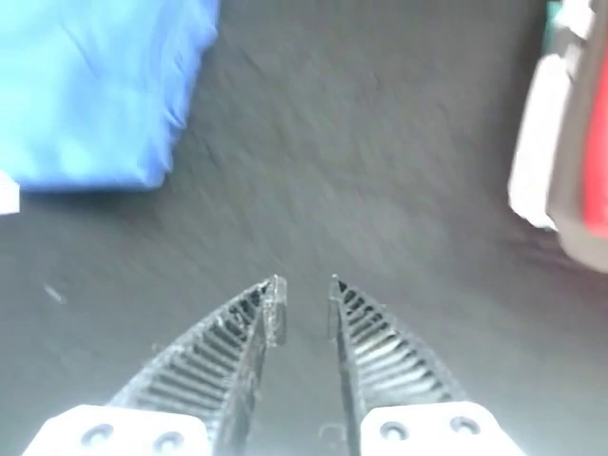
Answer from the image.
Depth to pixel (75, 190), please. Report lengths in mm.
It's about 223 millimeters away.
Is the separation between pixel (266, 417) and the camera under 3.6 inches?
nope
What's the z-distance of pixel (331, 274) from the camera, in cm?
22.2 centimeters from the camera.
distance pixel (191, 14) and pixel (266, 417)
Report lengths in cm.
About 20.9 centimeters, straight-line.
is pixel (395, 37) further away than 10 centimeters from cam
yep
